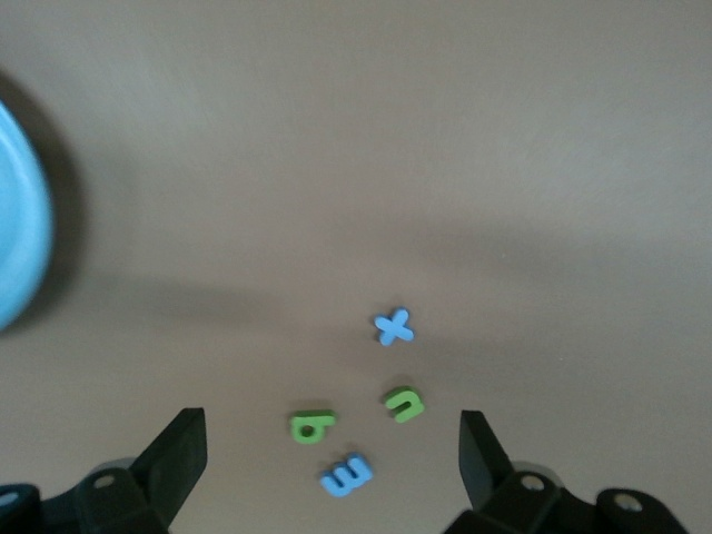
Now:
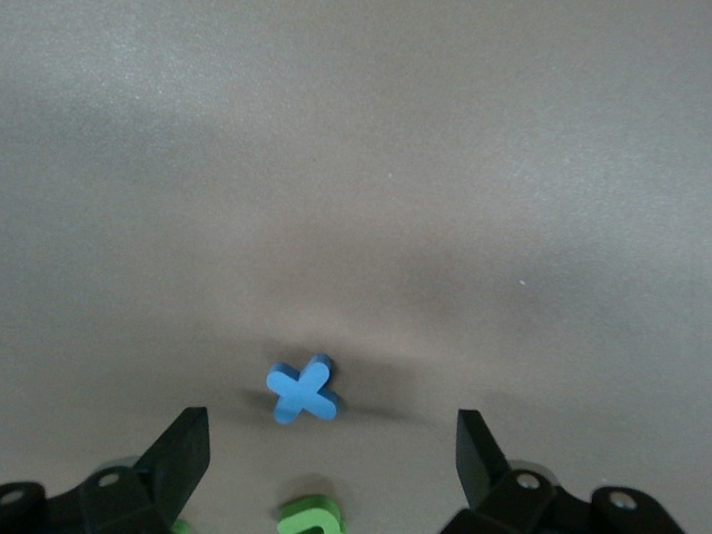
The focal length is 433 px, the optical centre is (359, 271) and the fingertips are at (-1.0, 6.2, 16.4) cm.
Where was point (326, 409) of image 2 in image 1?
[408, 335]
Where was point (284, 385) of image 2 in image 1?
[384, 324]
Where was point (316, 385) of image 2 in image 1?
[402, 322]
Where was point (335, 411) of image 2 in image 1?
[412, 335]
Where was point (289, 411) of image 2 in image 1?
[389, 338]
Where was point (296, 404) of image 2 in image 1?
[392, 334]
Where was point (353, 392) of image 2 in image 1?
[420, 324]
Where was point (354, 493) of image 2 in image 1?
[425, 383]
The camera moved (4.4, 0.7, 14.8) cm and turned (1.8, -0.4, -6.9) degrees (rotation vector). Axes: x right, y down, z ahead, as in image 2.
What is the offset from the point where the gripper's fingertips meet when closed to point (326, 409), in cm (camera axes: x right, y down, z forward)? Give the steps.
Same point in image 1: (408, 335)
Lens distortion: small
Without the rotation = (408, 335) rotated by (-1.8, 0.4, 6.9) degrees = (402, 355)
Disparity in x = 402 - 326 = 76 px
Pixels from centre = 402 - 359 = 43 px
Depth = (focal length * move right - pixels from centre * move ahead) / disparity = (433 * 4.4 - 43 * 14.8) / 76 = (1905.2 - 636.4) / 76 = 1268.8 / 76 = 16.7 cm
Right of the camera = (x - centre x) * depth / focal length = (326 - 359) * 16.7 / 433 = -1.3 cm
Down from the camera = (y - centre y) * depth / focal length = (409 - 271) * 16.7 / 433 = 5.3 cm
From the fingertips = (right, down, depth) - fingertips = (-1.3, 5.3, 16.7) - (-1.0, 6.2, 16.4) = (-0.3, -0.9, 0.3) cm
Between the fingers? yes
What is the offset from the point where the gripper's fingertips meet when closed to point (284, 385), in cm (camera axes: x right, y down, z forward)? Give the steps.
Same point in image 1: (384, 324)
Lens distortion: small
Without the rotation = (384, 324) rotated by (-1.8, 0.4, 6.9) degrees = (380, 341)
Disparity in x = 380 - 284 = 96 px
Pixels from centre = 380 - 359 = 21 px
Depth = (focal length * move right - pixels from centre * move ahead) / disparity = (433 * 4.4 - 21 * 14.8) / 96 = (1905.2 - 310.8) / 96 = 1594.4 / 96 = 16.6 cm
Right of the camera = (x - centre x) * depth / focal length = (284 - 359) * 16.6 / 433 = -2.9 cm
Down from the camera = (y - centre y) * depth / focal length = (385 - 271) * 16.6 / 433 = 4.4 cm
From the fingertips = (right, down, depth) - fingertips = (-2.9, 4.4, 16.6) - (-1.0, 6.2, 16.4) = (-1.9, -1.8, 0.2) cm
Between the fingers? no
